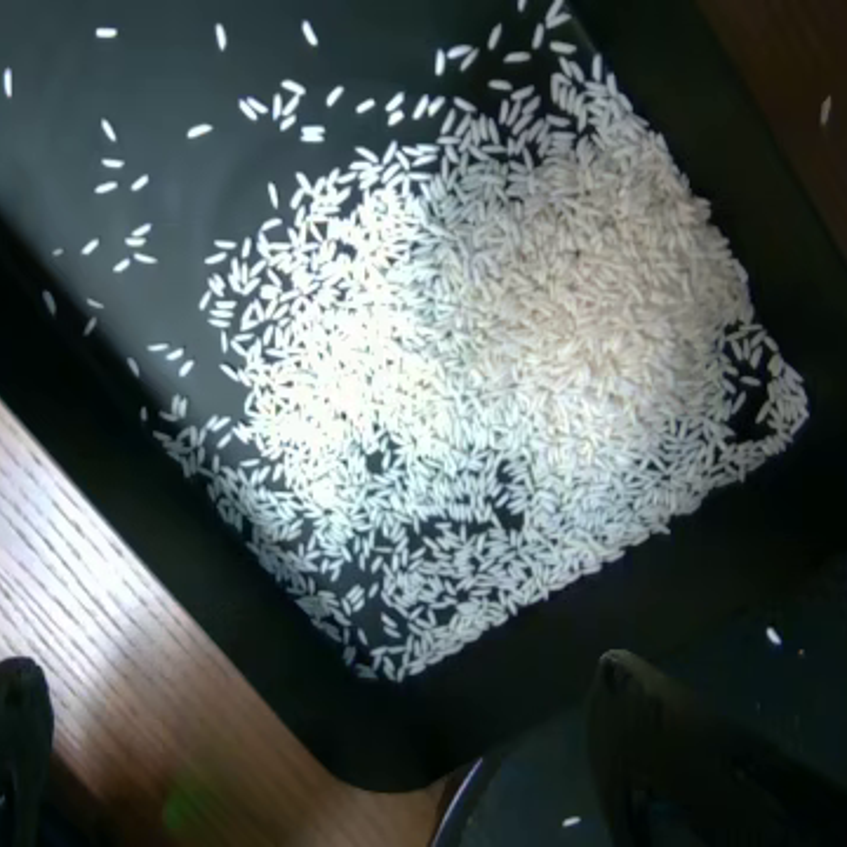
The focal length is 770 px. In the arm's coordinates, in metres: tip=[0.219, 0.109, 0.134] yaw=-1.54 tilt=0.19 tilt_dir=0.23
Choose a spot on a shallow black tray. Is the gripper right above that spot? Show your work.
Shallow black tray: pixel (384, 730)
Spot straight below the gripper: (331, 409)
Error right in the picture ~ 0.019 m
Error up in the picture ~ -0.103 m
Picture right, in the arm's axes = (cos(yaw), sin(yaw)) = (cos(-1.54), sin(-1.54)) = (0.031, -1.000)
Picture up, in the arm's axes = (-sin(yaw), cos(yaw)) = (1.000, 0.031)
Move = error right * picture right + error up * picture up = 0.019 * (0.031, -1.000) + (-0.103) * (1.000, 0.031) = (-0.102, -0.022) m
New position = tip + move = (0.219, 0.109) + (-0.102, -0.022) = (0.117, 0.087) m
Distance to move = sqrt((-0.102)**2 + (-0.022)**2) = 0.104 m
Lined up (within 0.02 m)? 0.104 >= 0.02, so no
